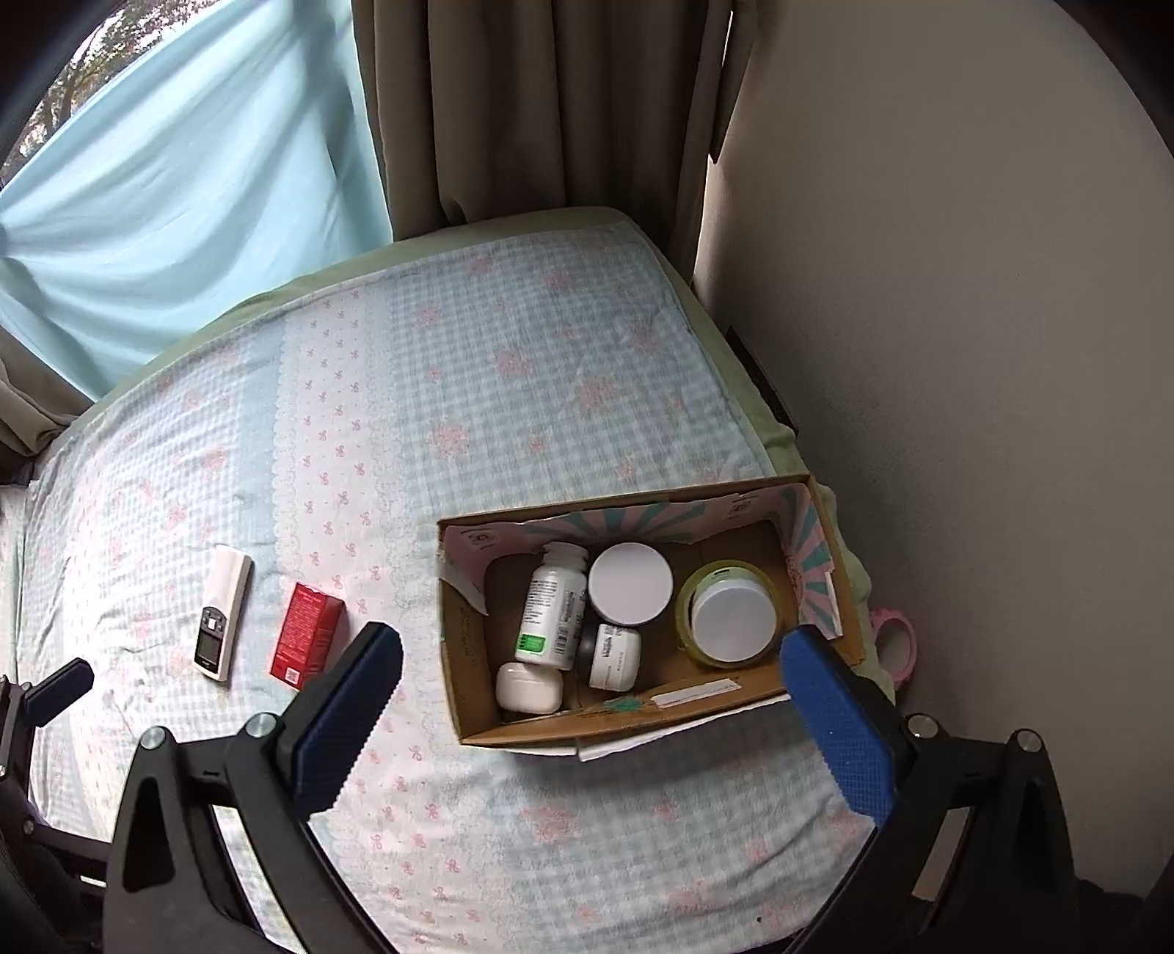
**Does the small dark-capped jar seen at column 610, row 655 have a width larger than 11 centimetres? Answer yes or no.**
No.

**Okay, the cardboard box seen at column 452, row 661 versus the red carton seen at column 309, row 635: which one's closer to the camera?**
The cardboard box.

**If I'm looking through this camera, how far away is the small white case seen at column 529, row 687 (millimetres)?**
Around 360 millimetres.

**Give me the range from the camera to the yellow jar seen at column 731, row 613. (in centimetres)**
Around 33.4 centimetres.

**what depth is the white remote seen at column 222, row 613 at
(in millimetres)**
Around 376 millimetres.

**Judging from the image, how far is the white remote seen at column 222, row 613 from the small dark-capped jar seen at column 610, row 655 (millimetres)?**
Around 433 millimetres.

